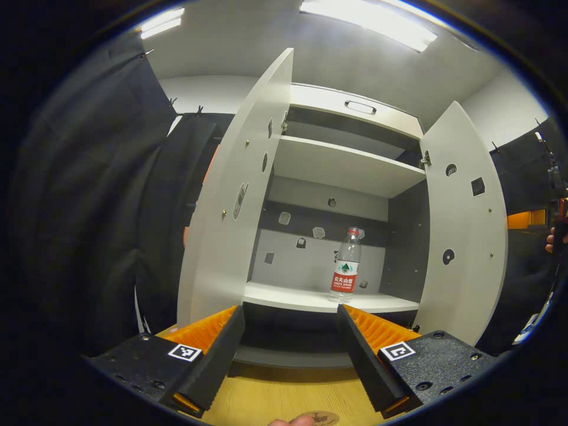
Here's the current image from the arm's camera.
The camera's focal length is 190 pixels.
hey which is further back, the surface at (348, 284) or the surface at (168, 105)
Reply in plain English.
The surface at (168, 105) is farther.

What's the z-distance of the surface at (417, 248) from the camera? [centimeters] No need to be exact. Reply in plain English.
Somewhere near 46 cm.

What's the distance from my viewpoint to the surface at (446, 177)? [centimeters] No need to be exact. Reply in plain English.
About 36 cm.

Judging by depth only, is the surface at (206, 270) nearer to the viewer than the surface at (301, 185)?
yes

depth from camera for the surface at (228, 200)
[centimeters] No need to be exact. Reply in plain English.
I'd estimate 19 cm.

